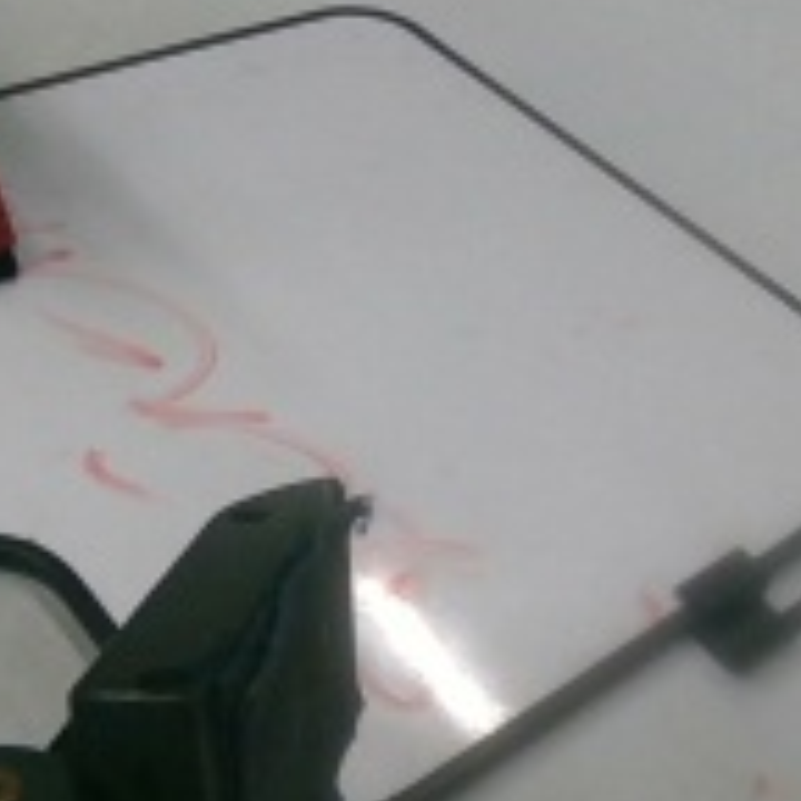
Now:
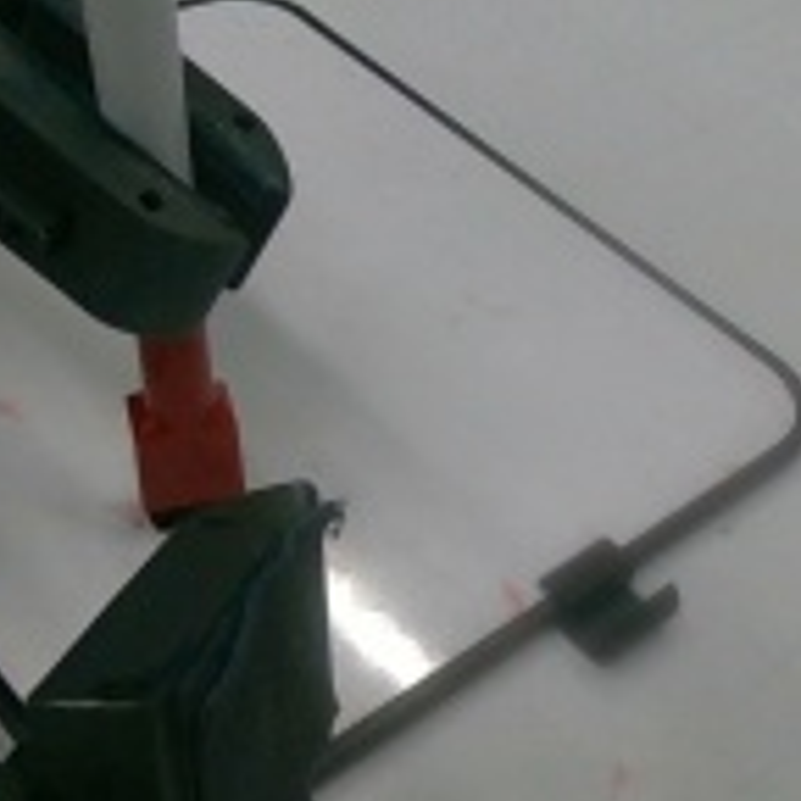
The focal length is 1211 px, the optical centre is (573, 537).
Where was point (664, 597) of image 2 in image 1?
out of view
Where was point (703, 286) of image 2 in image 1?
out of view
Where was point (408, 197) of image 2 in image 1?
[528, 209]
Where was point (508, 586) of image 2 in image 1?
[646, 594]
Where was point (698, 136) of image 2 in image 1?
out of view
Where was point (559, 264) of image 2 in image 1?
[678, 276]
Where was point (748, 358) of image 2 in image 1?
out of view
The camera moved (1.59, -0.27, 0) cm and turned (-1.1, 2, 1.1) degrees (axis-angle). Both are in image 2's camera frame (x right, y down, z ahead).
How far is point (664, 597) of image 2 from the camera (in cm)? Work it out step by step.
In image 1: out of view, so can't triangulate
Depth ≈ 20.6 cm
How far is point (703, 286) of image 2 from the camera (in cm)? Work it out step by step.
In image 1: out of view, so can't triangulate
Depth ≈ 27.4 cm
